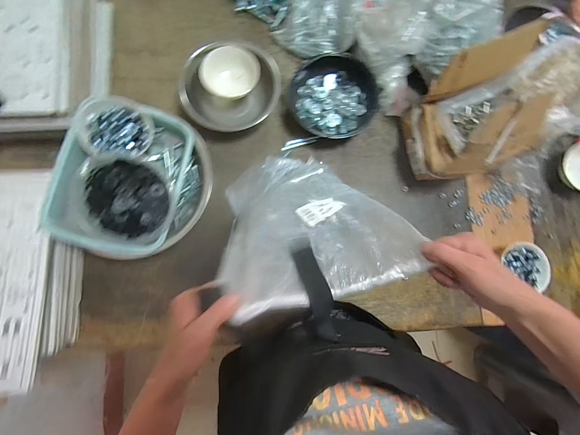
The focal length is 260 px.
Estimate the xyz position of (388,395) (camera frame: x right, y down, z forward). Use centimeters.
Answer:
(8.2, 14.8, 22.0)

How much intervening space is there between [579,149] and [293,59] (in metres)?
0.762

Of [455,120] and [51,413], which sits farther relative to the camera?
[51,413]

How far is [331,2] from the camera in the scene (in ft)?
2.126

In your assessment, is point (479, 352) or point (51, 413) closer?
point (51, 413)

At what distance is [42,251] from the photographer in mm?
510

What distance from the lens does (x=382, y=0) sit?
62.9cm

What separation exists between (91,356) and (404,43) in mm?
1295

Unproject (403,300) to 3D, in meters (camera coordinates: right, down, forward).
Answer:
(0.293, 0.215, 0.681)

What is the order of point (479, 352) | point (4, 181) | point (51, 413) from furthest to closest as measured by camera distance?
1. point (479, 352)
2. point (51, 413)
3. point (4, 181)

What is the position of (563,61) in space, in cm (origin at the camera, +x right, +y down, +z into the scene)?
(56.2, -32.1, 54.2)

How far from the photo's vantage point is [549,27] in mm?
651

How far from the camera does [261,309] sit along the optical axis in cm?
29.9

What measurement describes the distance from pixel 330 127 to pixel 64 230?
0.637 metres

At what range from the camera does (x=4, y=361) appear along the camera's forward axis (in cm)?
47.0

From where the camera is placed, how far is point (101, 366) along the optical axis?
0.935 m

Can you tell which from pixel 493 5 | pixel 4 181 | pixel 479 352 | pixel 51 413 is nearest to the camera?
pixel 4 181

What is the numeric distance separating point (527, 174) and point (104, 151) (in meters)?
0.952

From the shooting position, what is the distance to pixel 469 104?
0.636 metres

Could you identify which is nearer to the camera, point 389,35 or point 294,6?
point 389,35

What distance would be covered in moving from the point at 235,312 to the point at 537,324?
308 millimetres

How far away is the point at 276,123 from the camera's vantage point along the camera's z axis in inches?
27.24

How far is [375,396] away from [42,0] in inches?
34.09
